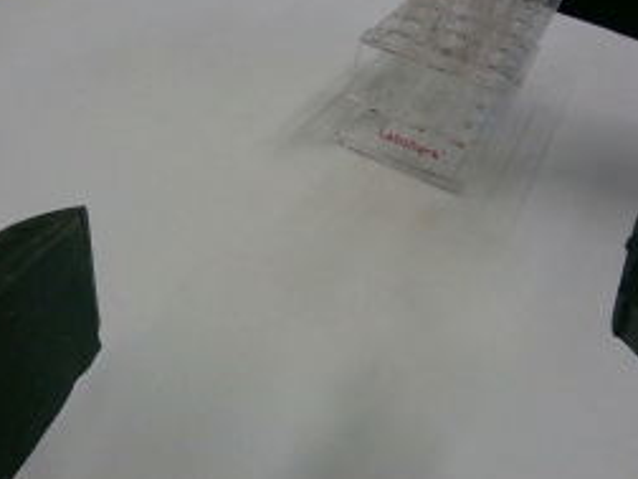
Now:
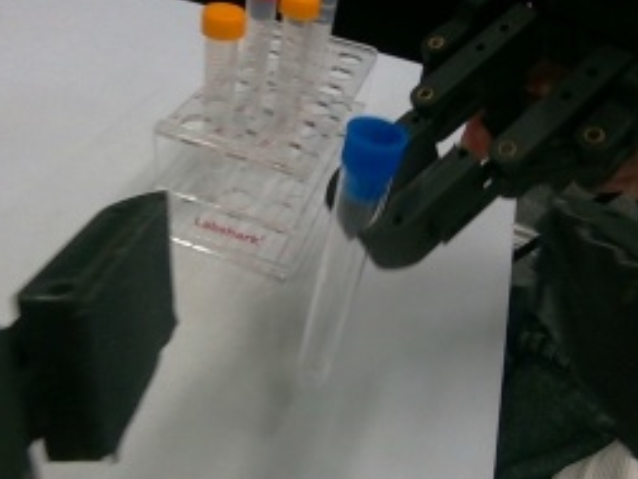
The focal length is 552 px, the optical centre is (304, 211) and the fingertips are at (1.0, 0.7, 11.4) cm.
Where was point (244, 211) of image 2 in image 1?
[429, 126]
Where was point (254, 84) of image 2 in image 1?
[452, 7]
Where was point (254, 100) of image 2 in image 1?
[450, 22]
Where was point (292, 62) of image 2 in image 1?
out of view
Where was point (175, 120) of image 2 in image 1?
[379, 31]
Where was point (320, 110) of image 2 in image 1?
[511, 39]
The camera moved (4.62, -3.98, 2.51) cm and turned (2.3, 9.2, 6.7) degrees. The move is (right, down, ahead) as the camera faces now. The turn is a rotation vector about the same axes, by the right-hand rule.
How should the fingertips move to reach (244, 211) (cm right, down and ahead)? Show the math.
Same point in image 1: (429, 126)
Lens distortion: small
Corrected for the turn = (429, 126) rotated by (-2.3, -9.2, -6.7) degrees = (329, 142)
Parallax in x = 329 − 244 = 85 px
Pixels from centre = 329 − 304 = 25 px
Depth = (focal length × move right − pixels from centre × move ahead) ÷ parallax = (552 × 4.62 − 25 × 2.51) ÷ 85 = (2550.24 − 62.75) ÷ 85 = 2487.49 ÷ 85 = 29.3 cm
Right of the camera = (x − centre x) × depth ÷ focal length = (244 − 304) × 29.3 ÷ 552 = -3.2 cm
Down from the camera = (y − centre y) × depth ÷ focal length = (211 − 211) × 29.3 ÷ 552 = 0.0 cm
Offset = (right, down, depth) − fingertips = (-3.2, 0.0, 29.3) − (1.0, 0.7, 11.4) = (-4.2, -0.7, 17.9) cm
Is that point where the fingertips would close? no
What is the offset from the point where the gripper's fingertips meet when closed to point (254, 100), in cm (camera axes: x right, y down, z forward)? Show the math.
Same point in image 1: (450, 22)
Lens distortion: small
Corrected for the turn = (450, 22) rotated by (-2.3, -9.2, -6.7) degrees = (337, 41)
Parallax in x = 337 − 254 = 83 px
Pixels from centre = 337 − 304 = 33 px
Depth = (focal length × move right − pixels from centre × move ahead) ÷ parallax = (552 × 4.62 − 33 × 2.51) ÷ 83 = (2550.24 − 82.83) ÷ 83 = 2467.41 ÷ 83 = 29.7 cm
Right of the camera = (x − centre x) × depth ÷ focal length = (254 − 304) × 29.7 ÷ 552 = -2.7 cm
Down from the camera = (y − centre y) × depth ÷ focal length = (100 − 211) × 29.7 ÷ 552 = -6.0 cm
Offset = (right, down, depth) − fingertips = (-2.7, -6.0, 29.7) − (1.0, 0.7, 11.4) = (-3.7, -6.7, 18.3) cm
Is that point where the fingertips would close? no
